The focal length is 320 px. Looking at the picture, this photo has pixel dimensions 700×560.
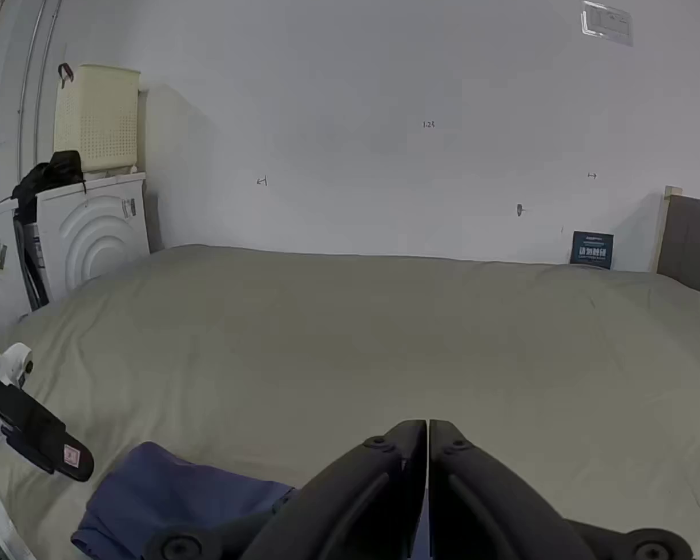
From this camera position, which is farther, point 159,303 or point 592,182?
point 592,182

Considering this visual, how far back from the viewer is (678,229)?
26.80 inches

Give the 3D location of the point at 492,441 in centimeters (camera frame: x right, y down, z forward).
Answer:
(15.2, 18.4, 31.0)

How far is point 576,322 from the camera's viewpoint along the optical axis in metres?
0.541

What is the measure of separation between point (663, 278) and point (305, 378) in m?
1.104

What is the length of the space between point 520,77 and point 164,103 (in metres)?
1.509

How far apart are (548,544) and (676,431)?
0.446 m

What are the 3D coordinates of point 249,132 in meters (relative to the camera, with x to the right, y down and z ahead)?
(-0.419, -0.567, 1.179)

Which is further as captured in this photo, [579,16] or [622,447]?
[579,16]

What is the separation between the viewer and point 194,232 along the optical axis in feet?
4.553

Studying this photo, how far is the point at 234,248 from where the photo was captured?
51.75 inches

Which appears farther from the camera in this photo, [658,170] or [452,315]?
[658,170]

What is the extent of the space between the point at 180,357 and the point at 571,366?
2.114 ft

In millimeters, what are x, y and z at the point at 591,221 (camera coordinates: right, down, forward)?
(854, -218, 928)

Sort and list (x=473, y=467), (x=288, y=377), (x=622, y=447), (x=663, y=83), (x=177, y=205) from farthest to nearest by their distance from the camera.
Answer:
(x=177, y=205) → (x=663, y=83) → (x=288, y=377) → (x=622, y=447) → (x=473, y=467)

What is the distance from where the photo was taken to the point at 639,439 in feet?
0.820

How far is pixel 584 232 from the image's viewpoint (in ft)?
3.101

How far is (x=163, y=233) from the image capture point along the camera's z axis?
4.731ft

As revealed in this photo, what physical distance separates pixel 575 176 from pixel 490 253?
0.424 m

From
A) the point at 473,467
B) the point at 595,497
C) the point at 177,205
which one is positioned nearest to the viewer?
the point at 473,467

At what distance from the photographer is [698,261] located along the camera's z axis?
573mm

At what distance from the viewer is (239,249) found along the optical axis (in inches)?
50.77

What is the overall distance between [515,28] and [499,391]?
45.76 inches
